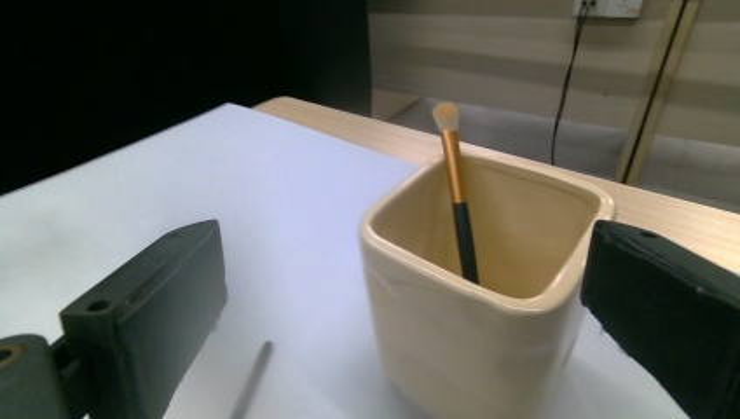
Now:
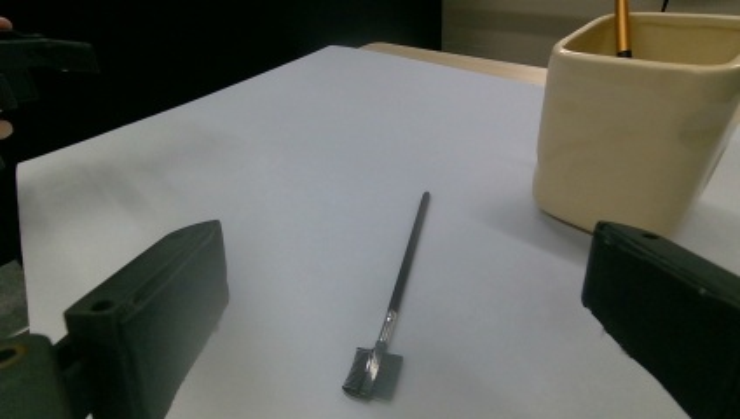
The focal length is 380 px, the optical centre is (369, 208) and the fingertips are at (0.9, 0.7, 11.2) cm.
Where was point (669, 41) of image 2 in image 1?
[510, 191]
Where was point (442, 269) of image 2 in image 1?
out of view
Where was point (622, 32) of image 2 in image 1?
[454, 182]
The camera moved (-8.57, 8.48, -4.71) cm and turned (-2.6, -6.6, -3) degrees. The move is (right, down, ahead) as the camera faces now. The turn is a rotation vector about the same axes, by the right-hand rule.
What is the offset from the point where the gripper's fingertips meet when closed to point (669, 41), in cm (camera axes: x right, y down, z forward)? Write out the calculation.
Same point in image 1: (510, 191)
Lens distortion: small
With the camera's turn undone = (510, 191) rotated by (2.6, 6.6, 3) degrees = (564, 181)
Parallax in y = 181 - 41 = 140 px
Pixels from centre = 181 - 208 = -27 px
Depth = (focal length * move down - pixels from centre * move ahead) / parallax = (380 * 8.48 - (-27) * (-4.71)) / 140 = (3222.4 - 127.17) / 140 = 3095.23 / 140 = 22.1 cm
Right of the camera ~ 17.6 cm
Down from the camera ~ -9.8 cm
Offset = (right, down, depth) - fingertips = (17.6, -9.8, 22.1) - (0.9, 0.7, 11.2) = (16.7, -10.5, 10.9) cm
If I closed now, would that point be between the fingertips? no
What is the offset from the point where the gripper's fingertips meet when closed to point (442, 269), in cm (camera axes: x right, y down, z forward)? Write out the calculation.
Same point in image 1: out of view, so can't triangulate
Depth ~ 23.6 cm
Right of the camera = (x - centre x) * depth / focal length = (442 - 369) * 23.6 / 380 = 4.5 cm
Down from the camera = (y - centre y) * depth / focal length = (269 - 208) * 23.6 / 380 = 3.8 cm
Offset = (right, down, depth) - fingertips = (4.5, 3.8, 23.6) - (0.9, 0.7, 11.2) = (3.6, 3.1, 12.4) cm
If I closed now, would that point be between the fingertips? no
